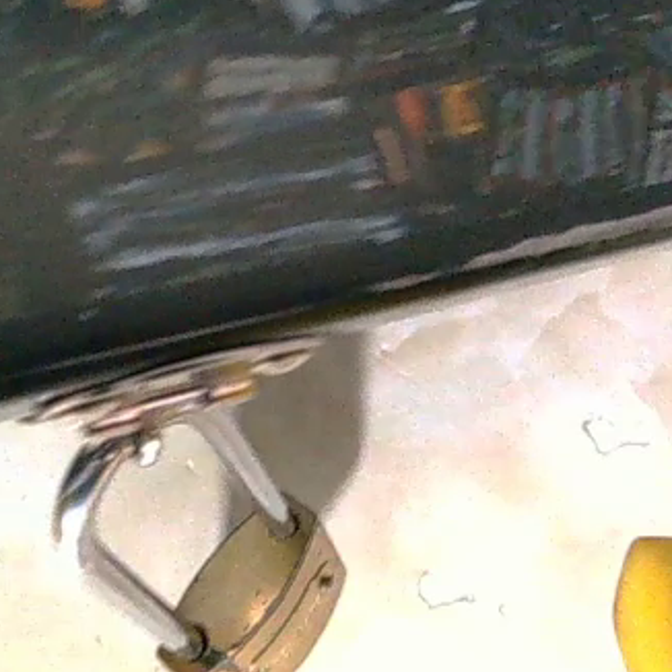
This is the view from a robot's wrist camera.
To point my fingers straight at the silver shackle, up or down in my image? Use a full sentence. To aim directly at the silver shackle, the end effector must shift, in its own camera frame, up.
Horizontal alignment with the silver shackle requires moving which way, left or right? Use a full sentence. To bring the tool in line with the silver shackle, nudge it left.
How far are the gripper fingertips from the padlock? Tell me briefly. Measured from the fingertips, the padlock is 2.7cm away.
